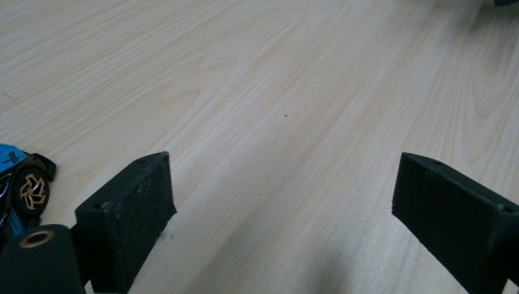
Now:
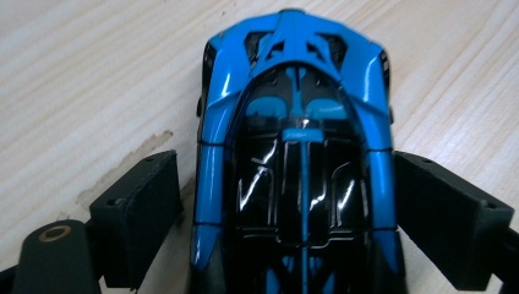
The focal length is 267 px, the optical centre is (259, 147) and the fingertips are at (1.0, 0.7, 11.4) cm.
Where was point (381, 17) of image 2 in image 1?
[89, 131]
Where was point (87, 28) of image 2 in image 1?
out of view
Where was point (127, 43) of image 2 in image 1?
out of view
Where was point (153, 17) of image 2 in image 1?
out of view
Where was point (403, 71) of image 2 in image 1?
[94, 172]
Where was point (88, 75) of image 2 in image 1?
out of view
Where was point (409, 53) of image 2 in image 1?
[104, 156]
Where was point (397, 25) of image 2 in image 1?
[101, 135]
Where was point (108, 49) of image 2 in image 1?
out of view
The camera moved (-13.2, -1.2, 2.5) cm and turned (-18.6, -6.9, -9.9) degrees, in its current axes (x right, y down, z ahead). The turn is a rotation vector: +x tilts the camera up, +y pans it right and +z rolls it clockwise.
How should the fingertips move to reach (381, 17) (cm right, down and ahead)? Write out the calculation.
Match in image 1: (89, 131)
Lens distortion: small
Without the rotation = (89, 131) rotated by (18.6, 6.9, 9.9) degrees = (131, 16)
Parallax in x = 131 - 381 = -250 px
Pixels from centre = 131 - 259 = -128 px
Depth = (focal length * move right - pixels from centre * move ahead) / parallax = (267 * (-13.2) - (-128) * 2.5) / (-250) = (-3524.4 - (-320)) / (-250) = -3204.4 / (-250) = 12.8 cm
Right of the camera = (x - centre x) * depth / focal length = (381 - 259) * 12.8 / 267 = 5.8 cm
Down from the camera = (y - centre y) * depth / focal length = (17 - 147) * 12.8 / 267 = -6.2 cm
From the fingertips = (right, down, depth) - fingertips = (5.8, -6.2, 12.8) - (1.0, 0.7, 11.4) = (4.8, -6.9, 1.4) cm
Between the fingers? no
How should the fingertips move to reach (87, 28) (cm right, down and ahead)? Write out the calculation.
Match in image 1: out of view, so can't triangulate
Depth ~ 12.8 cm
Right of the camera ~ -8.4 cm
Down from the camera ~ -5.8 cm
From the fingertips = (right, down, depth) - fingertips = (-8.4, -5.8, 12.8) - (1.0, 0.7, 11.4) = (-9.4, -6.5, 1.4) cm
Between the fingers? no
